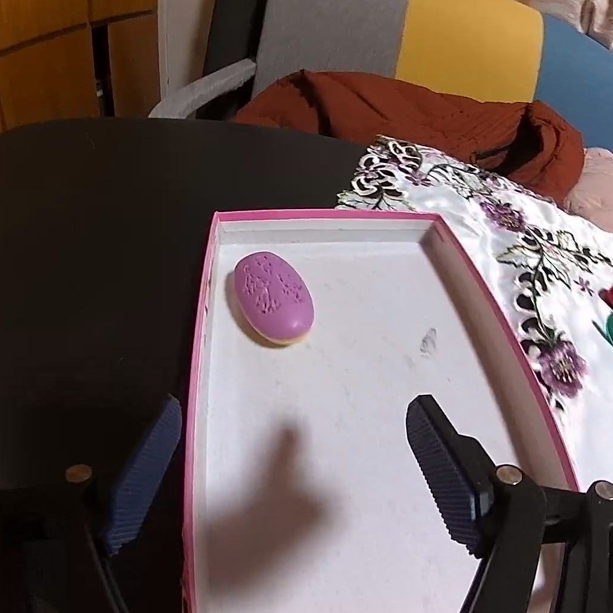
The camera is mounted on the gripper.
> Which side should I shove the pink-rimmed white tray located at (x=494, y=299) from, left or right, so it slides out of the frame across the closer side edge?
left
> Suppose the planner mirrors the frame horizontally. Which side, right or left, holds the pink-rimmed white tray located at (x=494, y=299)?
left
